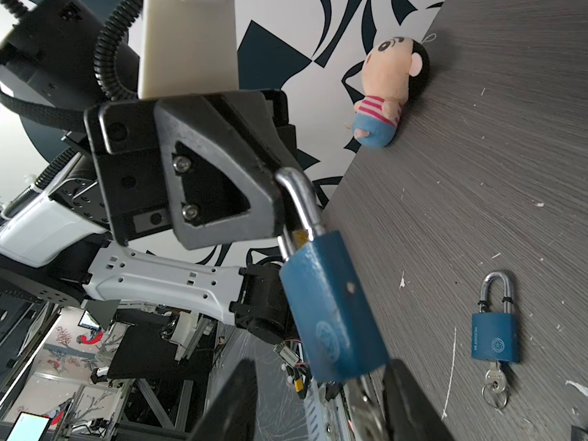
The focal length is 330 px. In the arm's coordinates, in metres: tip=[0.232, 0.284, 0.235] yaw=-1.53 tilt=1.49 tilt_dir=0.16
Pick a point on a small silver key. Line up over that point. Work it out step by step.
Small silver key: pixel (369, 419)
Spot straight below the gripper: (316, 374)
Error right in the image ~ 0.013 m
Error up in the image ~ -0.014 m
Image right, in the arm's axes = (cos(yaw), sin(yaw)) = (cos(-1.53), sin(-1.53)) = (0.041, -0.999)
Image up, in the arm's axes = (-sin(yaw), cos(yaw)) = (0.999, 0.041)
Move = error right * image right + error up * image up = 0.013 * (0.041, -0.999) + (-0.014) * (0.999, 0.041) = (-0.013, -0.014) m
New position = tip + move = (0.232, 0.284) + (-0.013, -0.014) = (0.219, 0.270) m
Length of the move = sqrt((-0.013)**2 + (-0.014)**2) = 0.019 m
Lined up before moving (within 0.02 m)? 0.019 < 0.02, so yes
